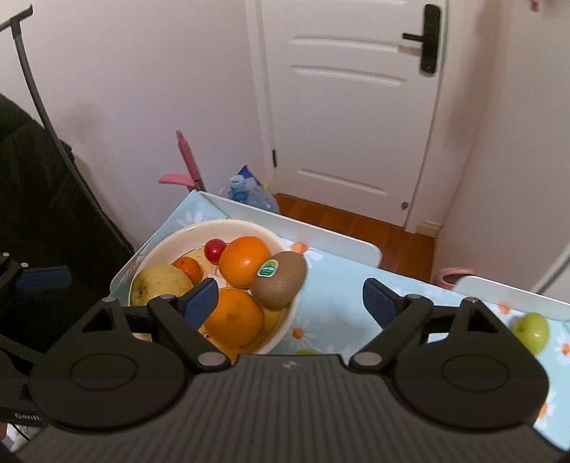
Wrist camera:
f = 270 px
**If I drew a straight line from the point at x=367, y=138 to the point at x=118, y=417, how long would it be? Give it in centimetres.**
121.5 cm

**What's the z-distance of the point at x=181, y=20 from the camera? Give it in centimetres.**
66.0 cm

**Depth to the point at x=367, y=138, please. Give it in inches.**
43.7 in

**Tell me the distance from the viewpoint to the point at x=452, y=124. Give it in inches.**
34.1 in

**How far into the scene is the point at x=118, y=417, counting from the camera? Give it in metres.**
0.032 m

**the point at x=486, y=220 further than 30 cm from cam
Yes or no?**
yes

